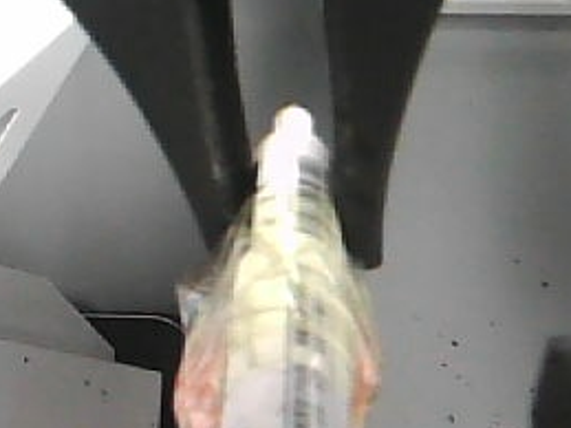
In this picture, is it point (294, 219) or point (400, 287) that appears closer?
point (294, 219)

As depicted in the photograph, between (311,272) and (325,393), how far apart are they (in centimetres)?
2.3

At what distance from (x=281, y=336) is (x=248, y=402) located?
0.037ft

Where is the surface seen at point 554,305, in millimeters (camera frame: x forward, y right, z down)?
(1154, 281, 95)

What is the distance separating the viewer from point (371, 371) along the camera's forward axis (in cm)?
13.8

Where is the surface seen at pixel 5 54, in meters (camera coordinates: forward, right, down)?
(0.473, -0.124, -0.071)

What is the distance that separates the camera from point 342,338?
0.437 ft

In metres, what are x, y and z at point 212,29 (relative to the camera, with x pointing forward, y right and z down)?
(0.151, -0.010, -0.026)

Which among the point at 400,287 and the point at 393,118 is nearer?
the point at 393,118

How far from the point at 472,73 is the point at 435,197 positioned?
163mm

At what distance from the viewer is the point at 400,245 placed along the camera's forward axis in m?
1.187

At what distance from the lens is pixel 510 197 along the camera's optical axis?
3.935 feet

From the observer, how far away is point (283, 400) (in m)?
0.118

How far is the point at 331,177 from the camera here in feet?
0.544

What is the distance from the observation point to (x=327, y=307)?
0.448 ft

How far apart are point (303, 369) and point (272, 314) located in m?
0.011

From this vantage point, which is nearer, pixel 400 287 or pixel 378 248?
pixel 378 248

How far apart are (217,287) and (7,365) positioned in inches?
22.82

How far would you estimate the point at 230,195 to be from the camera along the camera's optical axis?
0.529 feet

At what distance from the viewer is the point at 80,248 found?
1206 mm

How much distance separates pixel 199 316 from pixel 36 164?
1.130 m
